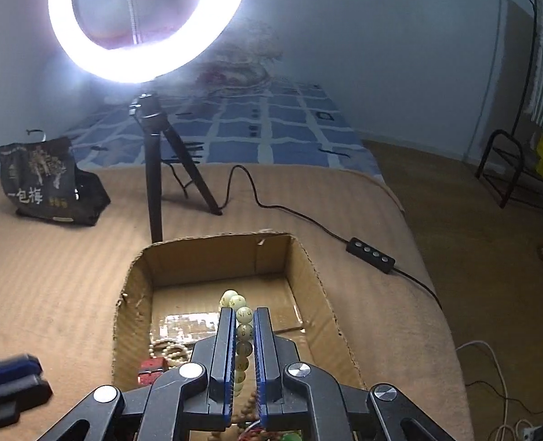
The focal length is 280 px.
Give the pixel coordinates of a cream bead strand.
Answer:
(171,351)

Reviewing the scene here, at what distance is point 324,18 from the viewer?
1155mm

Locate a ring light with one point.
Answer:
[150,11]

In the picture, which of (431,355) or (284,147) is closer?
(431,355)

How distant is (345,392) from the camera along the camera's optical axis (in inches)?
2.69

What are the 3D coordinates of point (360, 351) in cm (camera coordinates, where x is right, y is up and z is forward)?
(9.4, -13.0, 25.2)

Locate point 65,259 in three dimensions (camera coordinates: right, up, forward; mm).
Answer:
(-288, -49, 313)

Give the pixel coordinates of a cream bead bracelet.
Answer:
(243,332)

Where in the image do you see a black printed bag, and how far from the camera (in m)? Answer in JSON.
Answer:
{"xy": [46, 183], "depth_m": 0.338}

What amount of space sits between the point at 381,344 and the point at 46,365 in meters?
0.362

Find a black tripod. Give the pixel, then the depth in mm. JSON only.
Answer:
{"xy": [155, 178], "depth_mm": 318}

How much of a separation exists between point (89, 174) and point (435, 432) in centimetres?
45.5

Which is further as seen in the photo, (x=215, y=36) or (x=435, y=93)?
(x=435, y=93)

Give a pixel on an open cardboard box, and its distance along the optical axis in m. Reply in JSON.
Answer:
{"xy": [134, 287], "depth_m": 0.238}

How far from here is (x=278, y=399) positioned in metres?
0.067

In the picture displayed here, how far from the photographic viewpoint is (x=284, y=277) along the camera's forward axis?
31.3 centimetres

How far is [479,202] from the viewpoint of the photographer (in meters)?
1.200

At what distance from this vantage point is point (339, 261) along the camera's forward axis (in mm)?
351

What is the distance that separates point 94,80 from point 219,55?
523 mm

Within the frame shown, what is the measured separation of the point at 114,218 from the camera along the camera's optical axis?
38.9 cm

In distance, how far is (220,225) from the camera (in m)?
0.393

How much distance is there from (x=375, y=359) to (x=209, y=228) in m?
0.273
